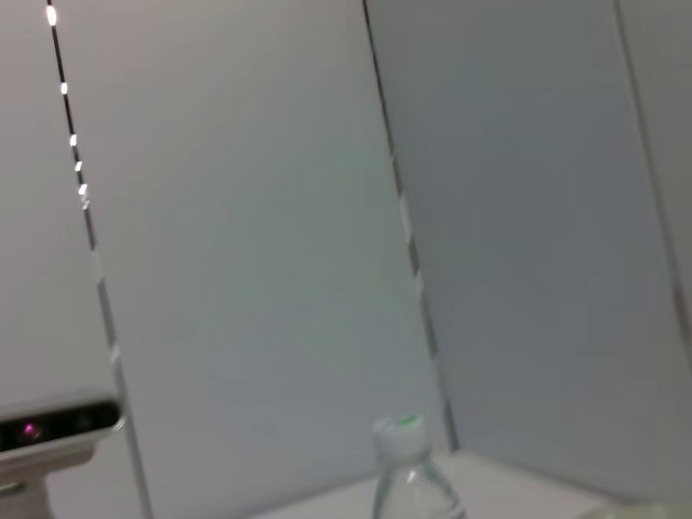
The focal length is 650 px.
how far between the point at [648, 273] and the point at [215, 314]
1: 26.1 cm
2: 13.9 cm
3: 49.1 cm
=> 3: 49.1 cm
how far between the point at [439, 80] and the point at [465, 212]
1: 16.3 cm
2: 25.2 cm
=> 1: 16.3 cm
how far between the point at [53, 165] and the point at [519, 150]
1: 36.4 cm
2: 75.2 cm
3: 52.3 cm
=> 3: 52.3 cm
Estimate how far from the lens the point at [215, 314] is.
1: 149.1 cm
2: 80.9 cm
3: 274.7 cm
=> 2: 80.9 cm
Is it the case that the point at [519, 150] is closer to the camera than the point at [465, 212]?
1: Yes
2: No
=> 1: Yes
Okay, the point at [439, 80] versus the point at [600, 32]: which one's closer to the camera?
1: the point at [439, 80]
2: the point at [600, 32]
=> 2: the point at [600, 32]
